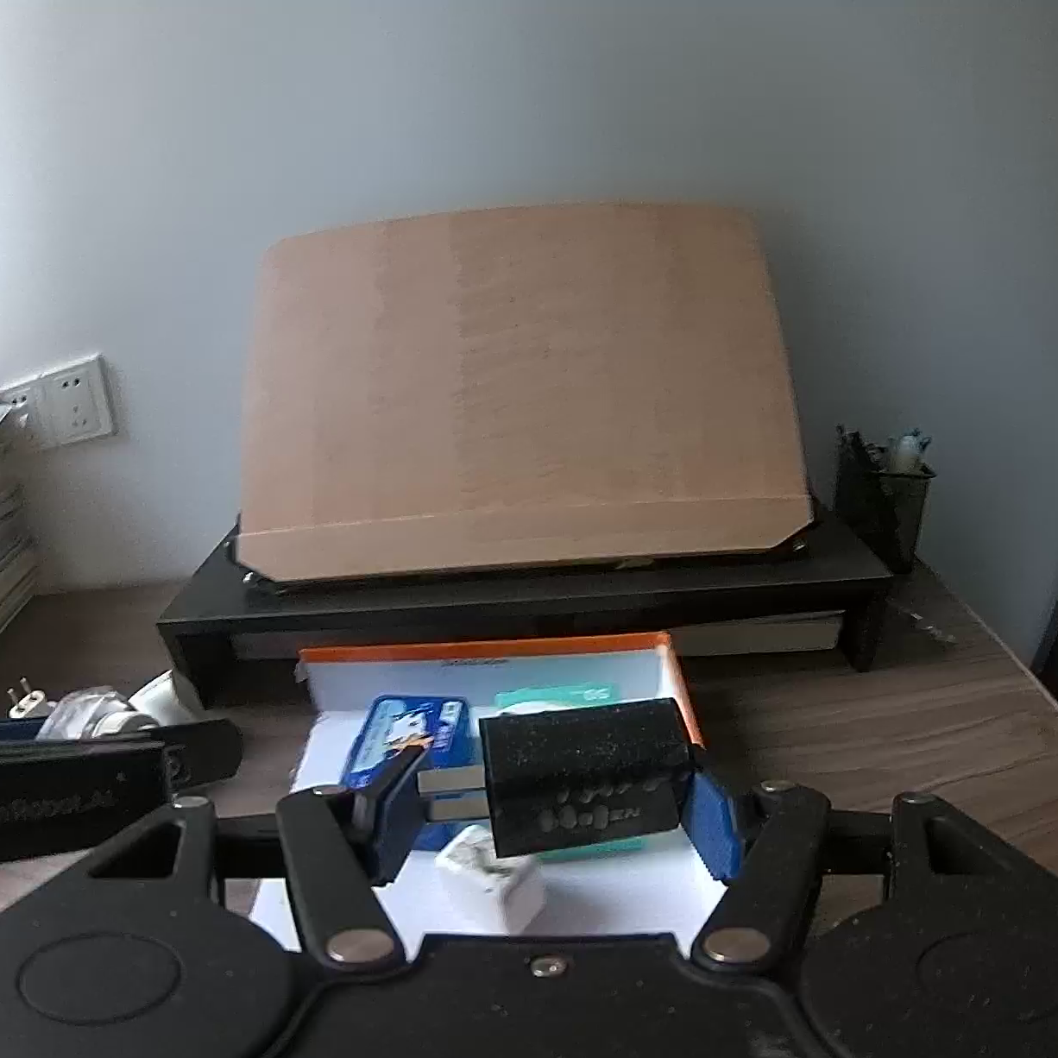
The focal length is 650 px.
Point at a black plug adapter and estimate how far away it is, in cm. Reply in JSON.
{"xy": [584, 786], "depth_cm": 11.5}
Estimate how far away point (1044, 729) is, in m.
0.341
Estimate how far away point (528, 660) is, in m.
0.385
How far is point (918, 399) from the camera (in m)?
0.533
